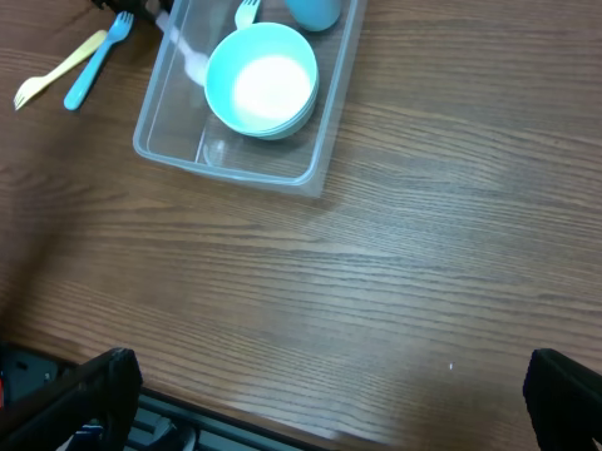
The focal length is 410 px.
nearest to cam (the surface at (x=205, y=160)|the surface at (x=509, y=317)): the surface at (x=509, y=317)
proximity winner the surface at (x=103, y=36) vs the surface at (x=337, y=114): the surface at (x=337, y=114)
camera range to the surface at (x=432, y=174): 16.7 inches
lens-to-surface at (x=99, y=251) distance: 19.9 inches
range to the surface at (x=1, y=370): 18.8 inches
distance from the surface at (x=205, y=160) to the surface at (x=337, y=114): 6.7 inches
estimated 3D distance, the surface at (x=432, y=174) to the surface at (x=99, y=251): 15.7 inches
